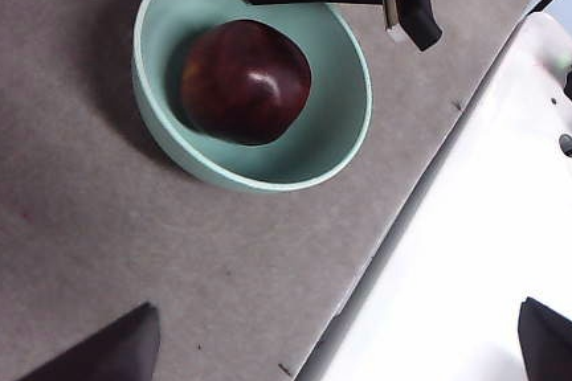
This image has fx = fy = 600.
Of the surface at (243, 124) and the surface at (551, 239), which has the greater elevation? surface at (243, 124)
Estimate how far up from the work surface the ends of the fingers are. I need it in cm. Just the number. 18.0
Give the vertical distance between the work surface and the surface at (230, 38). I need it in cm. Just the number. 5.7
